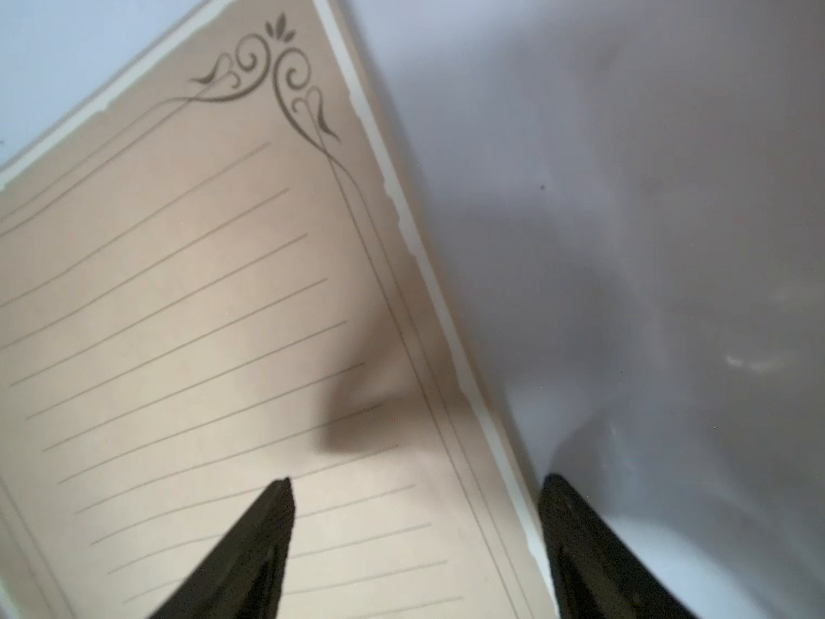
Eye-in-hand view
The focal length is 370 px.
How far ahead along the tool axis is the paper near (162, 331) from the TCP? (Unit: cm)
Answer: 3.1 cm
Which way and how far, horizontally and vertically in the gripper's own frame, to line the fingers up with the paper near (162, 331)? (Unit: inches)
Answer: 3.0 in left / 1.1 in up
